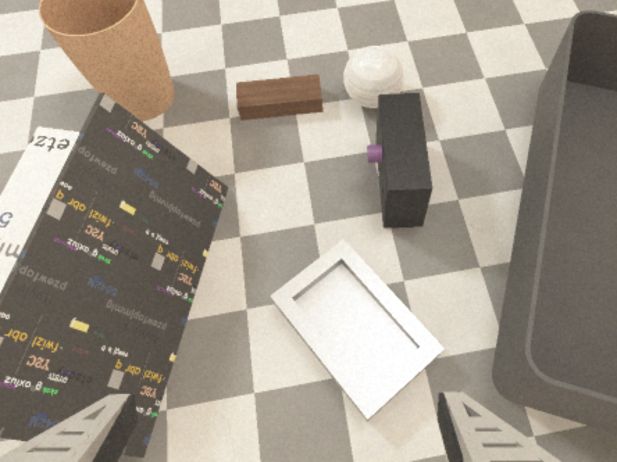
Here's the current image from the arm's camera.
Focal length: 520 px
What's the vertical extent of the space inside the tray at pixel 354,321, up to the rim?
0.4 inches

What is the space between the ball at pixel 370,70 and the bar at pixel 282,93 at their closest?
0.7 inches

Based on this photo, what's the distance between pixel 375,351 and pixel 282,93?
7.5 inches

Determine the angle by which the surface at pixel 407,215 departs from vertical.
0°

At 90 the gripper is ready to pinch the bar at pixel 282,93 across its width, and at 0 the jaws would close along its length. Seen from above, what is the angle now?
6°

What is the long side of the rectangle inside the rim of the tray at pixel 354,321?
2.7 inches

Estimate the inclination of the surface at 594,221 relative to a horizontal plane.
0°

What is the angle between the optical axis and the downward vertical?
25°

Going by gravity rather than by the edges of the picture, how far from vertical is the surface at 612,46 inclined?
0°

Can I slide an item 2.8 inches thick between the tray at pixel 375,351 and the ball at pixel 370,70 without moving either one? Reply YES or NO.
YES

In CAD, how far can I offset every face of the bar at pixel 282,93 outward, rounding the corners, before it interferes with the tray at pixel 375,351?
4.3 inches

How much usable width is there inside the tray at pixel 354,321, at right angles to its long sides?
1.5 inches

